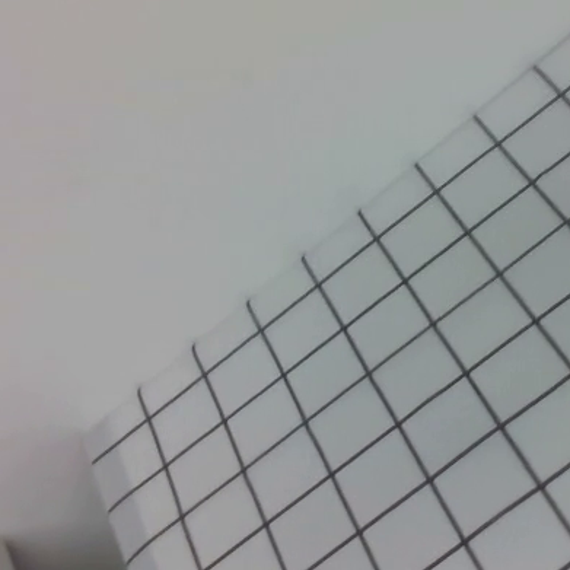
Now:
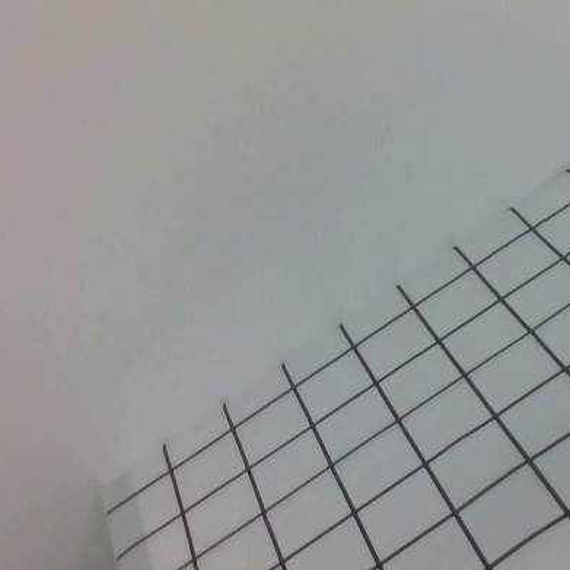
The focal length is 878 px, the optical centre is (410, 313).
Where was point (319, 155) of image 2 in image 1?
[255, 103]
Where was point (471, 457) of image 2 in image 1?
[444, 418]
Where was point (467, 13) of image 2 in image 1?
out of view
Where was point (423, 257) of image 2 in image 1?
[383, 180]
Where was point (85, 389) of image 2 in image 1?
[44, 365]
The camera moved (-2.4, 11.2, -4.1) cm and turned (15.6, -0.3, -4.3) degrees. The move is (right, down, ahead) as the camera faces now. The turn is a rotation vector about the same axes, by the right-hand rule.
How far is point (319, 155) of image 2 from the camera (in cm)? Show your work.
In image 1: (255, 103)
Lens distortion: small
With the camera's turn undone = (255, 103) rotated by (-15.6, 0.3, 4.3) degrees = (271, 335)
Disparity in y = 335 - 155 = 180 px
Pixels from centre = 335 - 313 = 22 px
Depth = (focal length * move down - pixels from centre * move ahead) / disparity = (878 * 11.2 - 22 * (-4.1)) / 180 = (9833.6 - (-90.2)) / 180 = 9923.8 / 180 = 55.1 cm
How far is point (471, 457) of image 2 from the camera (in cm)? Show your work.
In image 1: (444, 418)
Lens distortion: small
With the camera's turn undone = (444, 418) rotated by (-15.6, 0.3, 4.3) degrees = (433, 678)
Disparity in y = 678 - 457 = 221 px
Pixels from centre = 678 - 313 = 365 px
Depth = (focal length * move down - pixels from centre * move ahead) / disparity = (878 * 11.2 - 365 * (-4.1)) / 221 = (9833.6 - (-1496.5)) / 221 = 11330.1 / 221 = 51.3 cm
